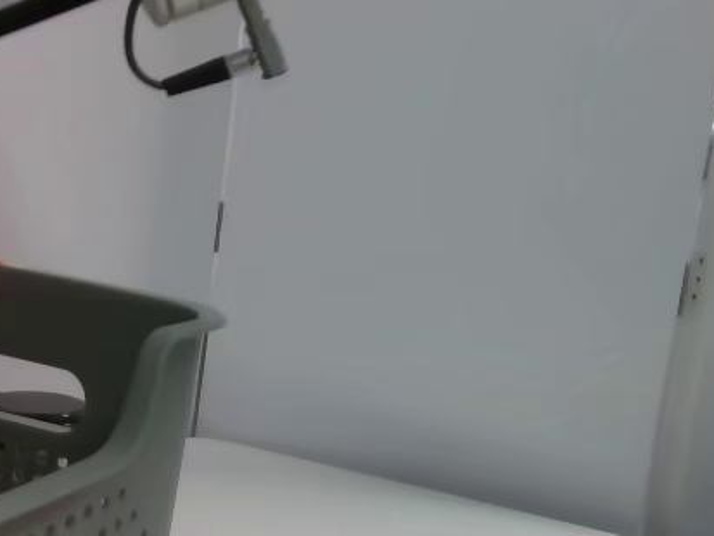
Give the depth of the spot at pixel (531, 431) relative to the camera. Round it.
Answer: 0.85 m
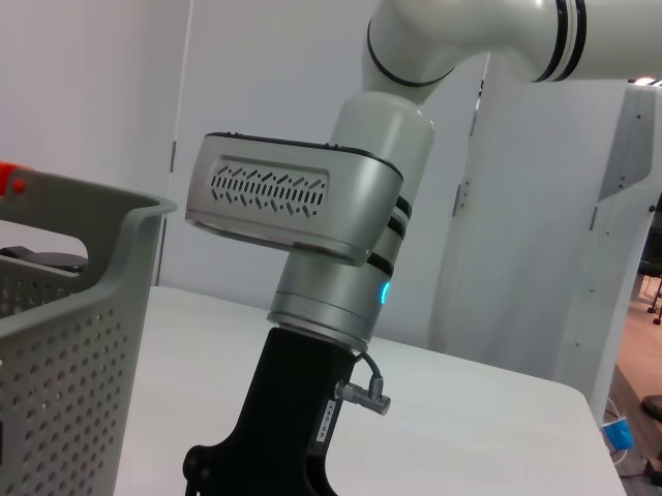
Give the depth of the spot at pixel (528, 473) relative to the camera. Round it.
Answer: 0.53 m
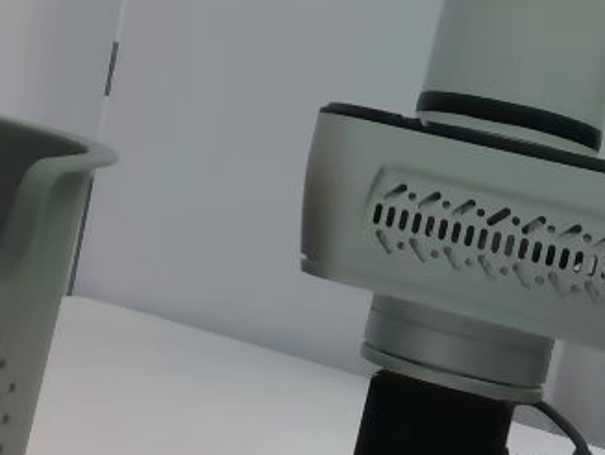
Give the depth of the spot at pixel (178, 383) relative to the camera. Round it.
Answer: 0.75 m
